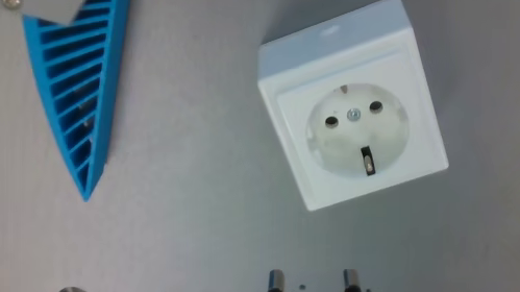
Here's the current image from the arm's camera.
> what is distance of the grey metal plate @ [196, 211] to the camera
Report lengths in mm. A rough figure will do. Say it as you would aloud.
three hundred sixteen millimetres
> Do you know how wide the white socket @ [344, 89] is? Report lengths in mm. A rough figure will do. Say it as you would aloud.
fifty-nine millimetres
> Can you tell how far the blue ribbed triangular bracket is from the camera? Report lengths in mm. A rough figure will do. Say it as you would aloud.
two hundred fifty millimetres
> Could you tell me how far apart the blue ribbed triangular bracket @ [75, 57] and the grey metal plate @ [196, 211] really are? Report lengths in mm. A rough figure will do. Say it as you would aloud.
ninety-seven millimetres
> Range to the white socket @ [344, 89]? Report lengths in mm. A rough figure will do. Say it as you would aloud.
two hundred thirty-eight millimetres
